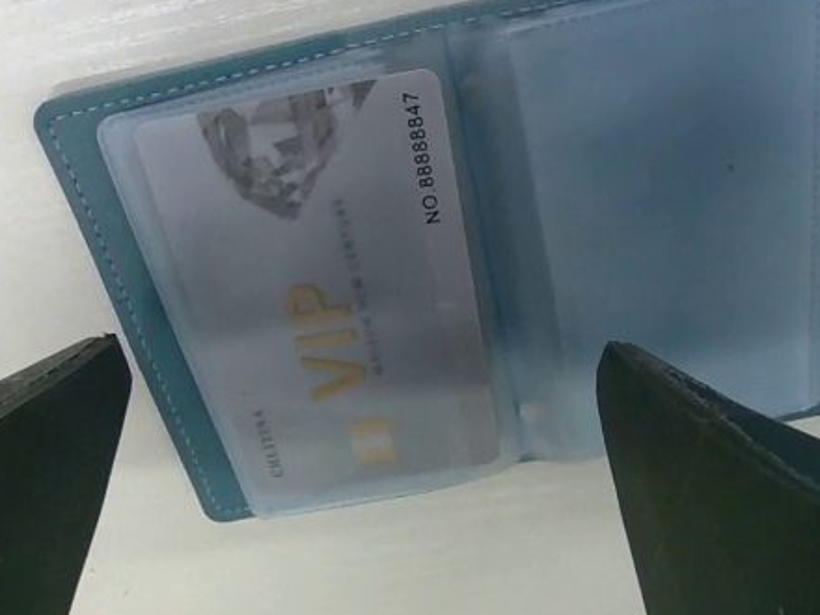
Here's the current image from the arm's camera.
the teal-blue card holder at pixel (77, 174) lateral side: left
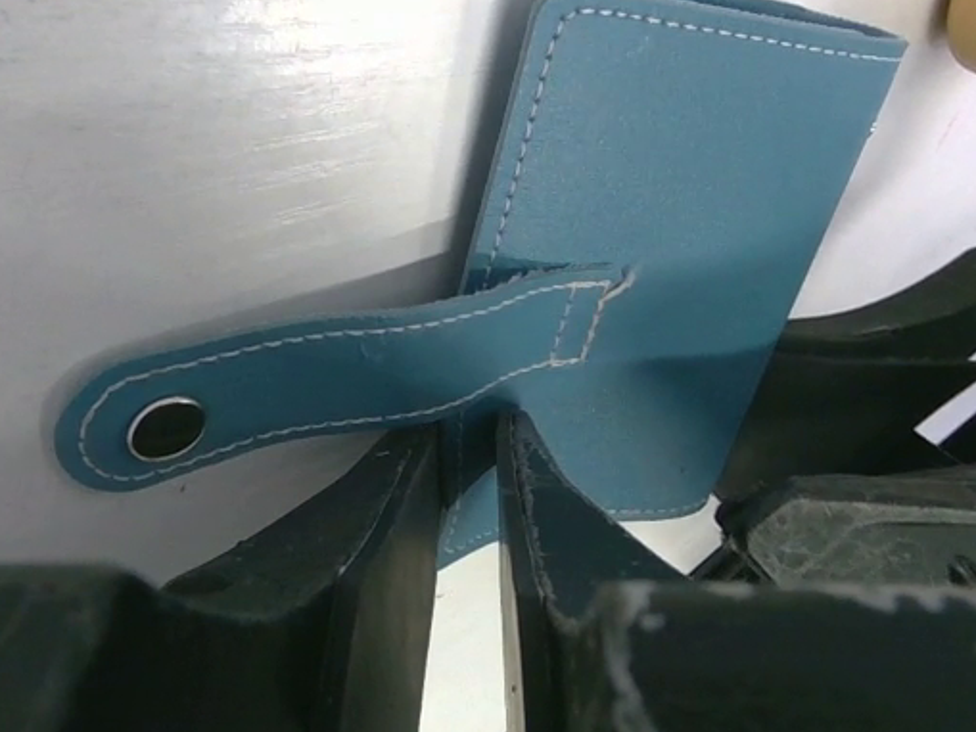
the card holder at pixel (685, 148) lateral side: right
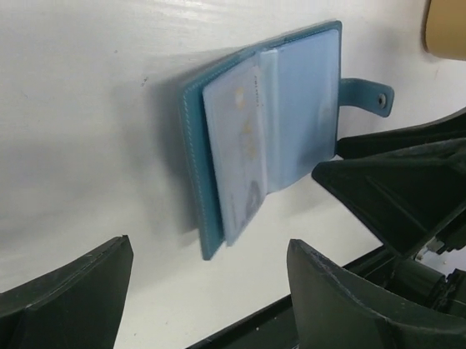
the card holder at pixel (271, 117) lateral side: right
